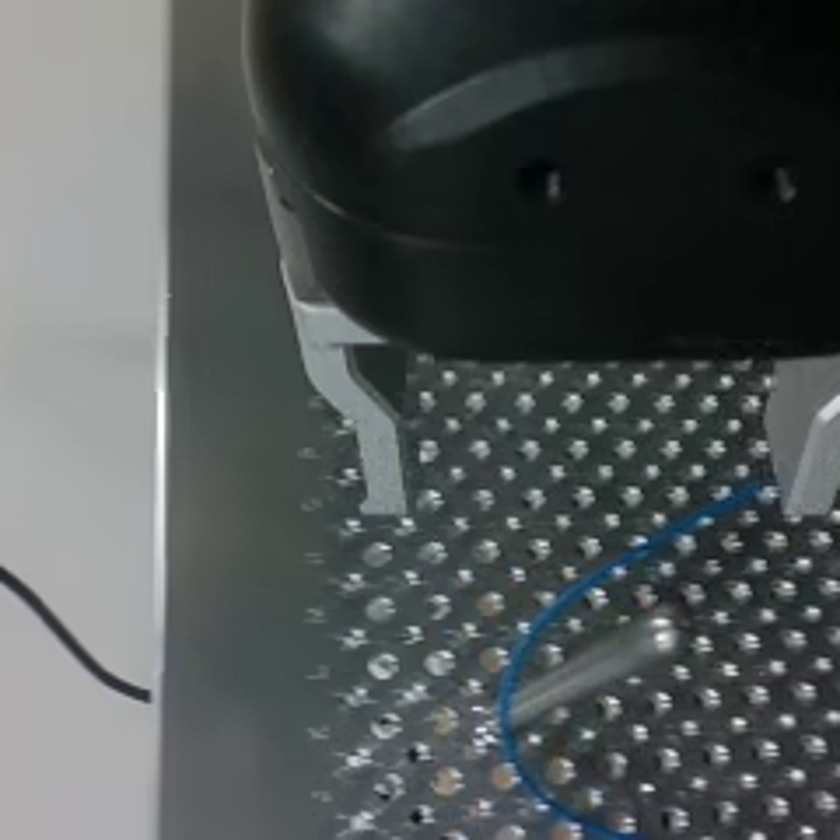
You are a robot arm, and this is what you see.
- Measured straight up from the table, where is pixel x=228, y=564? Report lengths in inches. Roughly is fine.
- It's 0 inches up.
